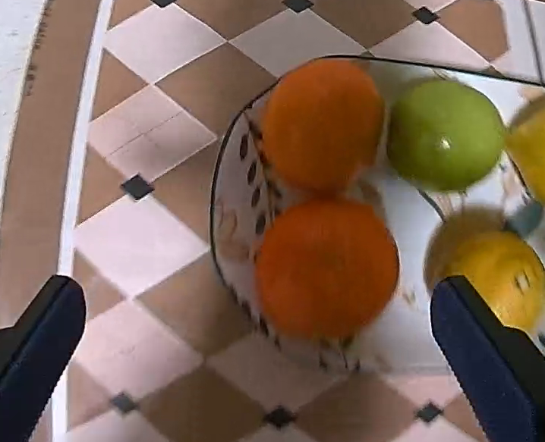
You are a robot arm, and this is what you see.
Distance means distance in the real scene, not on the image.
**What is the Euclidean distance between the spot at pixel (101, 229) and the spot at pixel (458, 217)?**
0.194 m

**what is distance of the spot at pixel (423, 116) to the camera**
0.198 m

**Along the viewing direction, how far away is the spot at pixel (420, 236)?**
0.239 m

